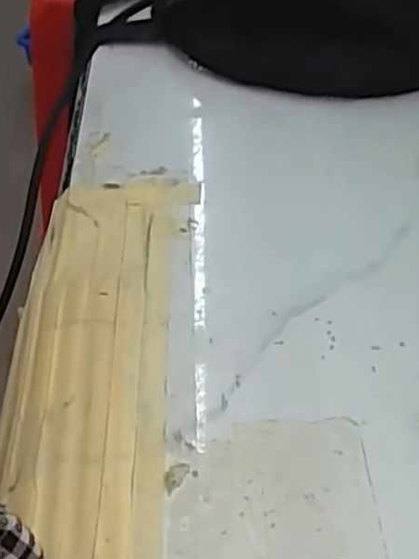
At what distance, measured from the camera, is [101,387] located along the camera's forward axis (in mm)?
295

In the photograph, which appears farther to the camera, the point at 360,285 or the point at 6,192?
the point at 6,192

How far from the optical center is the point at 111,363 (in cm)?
30.5

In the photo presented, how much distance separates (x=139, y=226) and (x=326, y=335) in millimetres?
119

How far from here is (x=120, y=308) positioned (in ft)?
1.07

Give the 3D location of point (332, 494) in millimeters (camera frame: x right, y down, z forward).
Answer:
(50, 88, 270)

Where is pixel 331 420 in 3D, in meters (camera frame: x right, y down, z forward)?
(0.054, 0.062, 0.294)

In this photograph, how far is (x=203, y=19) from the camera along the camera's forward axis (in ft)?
1.57

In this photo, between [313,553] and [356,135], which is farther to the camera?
[356,135]

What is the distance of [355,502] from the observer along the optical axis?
268 mm

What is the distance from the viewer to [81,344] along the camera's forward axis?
12.28 inches

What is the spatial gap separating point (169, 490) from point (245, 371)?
6.9cm

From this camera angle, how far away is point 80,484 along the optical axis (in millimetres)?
263

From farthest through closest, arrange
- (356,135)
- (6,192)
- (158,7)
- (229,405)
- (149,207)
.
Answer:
(6,192) → (158,7) → (356,135) → (149,207) → (229,405)

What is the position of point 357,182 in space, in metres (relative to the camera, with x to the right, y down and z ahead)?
(0.085, -0.054, 0.405)

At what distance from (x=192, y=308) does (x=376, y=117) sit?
190mm

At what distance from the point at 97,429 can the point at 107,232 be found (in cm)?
12.6

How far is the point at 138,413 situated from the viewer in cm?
28.9

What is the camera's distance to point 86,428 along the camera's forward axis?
278mm

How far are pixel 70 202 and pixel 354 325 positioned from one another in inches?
6.71

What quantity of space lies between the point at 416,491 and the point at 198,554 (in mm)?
94

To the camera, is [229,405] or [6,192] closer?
[229,405]

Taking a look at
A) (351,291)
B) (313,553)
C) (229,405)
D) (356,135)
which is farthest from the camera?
(356,135)
